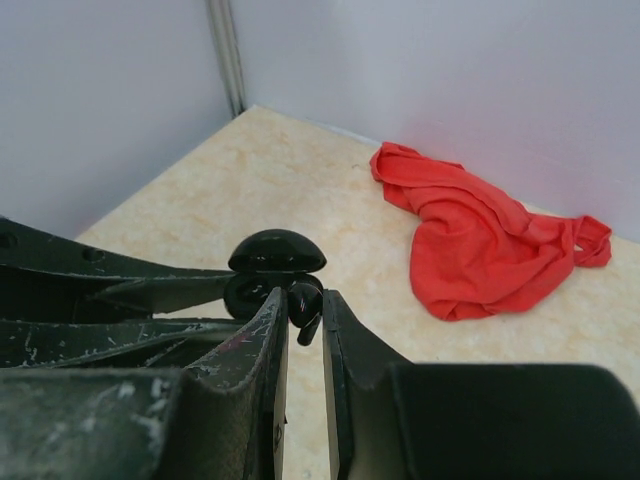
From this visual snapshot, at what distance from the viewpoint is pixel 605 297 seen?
0.542 m

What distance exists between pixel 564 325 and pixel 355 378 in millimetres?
559

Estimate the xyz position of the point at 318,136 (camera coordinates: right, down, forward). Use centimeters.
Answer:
(-0.3, -21.8, 80.2)

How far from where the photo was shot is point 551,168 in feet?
1.994

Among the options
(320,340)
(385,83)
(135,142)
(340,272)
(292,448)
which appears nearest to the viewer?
(292,448)

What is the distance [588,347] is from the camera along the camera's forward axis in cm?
49.6

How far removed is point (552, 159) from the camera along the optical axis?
1.960 ft

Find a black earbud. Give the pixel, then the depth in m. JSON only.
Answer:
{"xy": [305, 301], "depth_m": 0.145}

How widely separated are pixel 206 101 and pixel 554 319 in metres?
0.757

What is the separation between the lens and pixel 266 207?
0.674 metres

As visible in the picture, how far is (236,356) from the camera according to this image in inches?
3.32

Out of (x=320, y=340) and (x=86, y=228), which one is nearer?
(x=320, y=340)

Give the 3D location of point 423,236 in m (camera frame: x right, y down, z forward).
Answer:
(0.150, -0.010, 0.567)

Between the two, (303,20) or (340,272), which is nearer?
(340,272)

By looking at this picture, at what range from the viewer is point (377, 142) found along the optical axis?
775 mm

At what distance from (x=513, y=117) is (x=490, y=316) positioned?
30.4 centimetres

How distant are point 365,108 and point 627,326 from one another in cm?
53.6

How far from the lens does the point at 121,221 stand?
2.179ft
